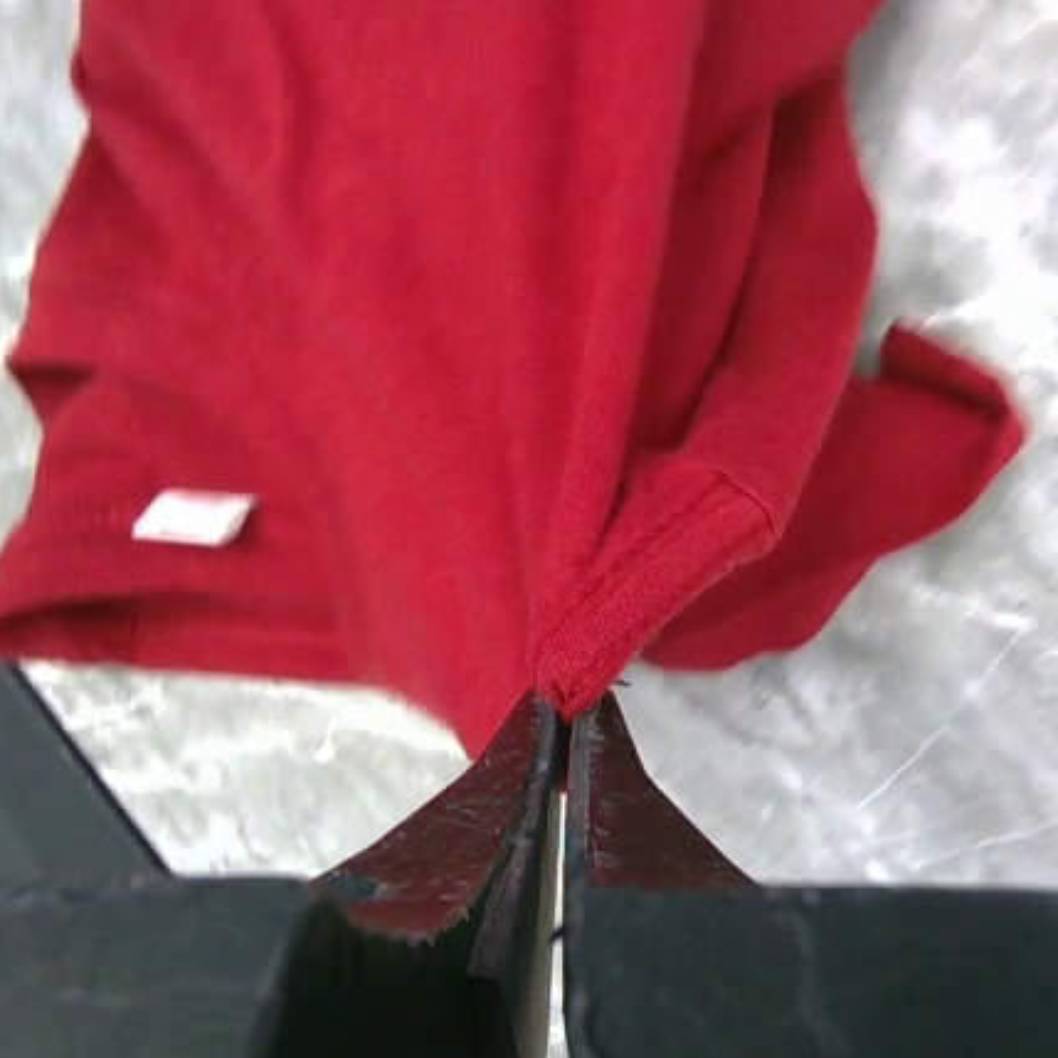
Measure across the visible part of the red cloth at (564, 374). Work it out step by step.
Actual span ≈ 26.5 cm
Edges: (18, 374), (987, 374)
Span in the image = 987 - 18 = 969 px
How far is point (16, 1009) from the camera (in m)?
0.031
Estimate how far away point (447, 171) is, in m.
0.220
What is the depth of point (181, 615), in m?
0.276
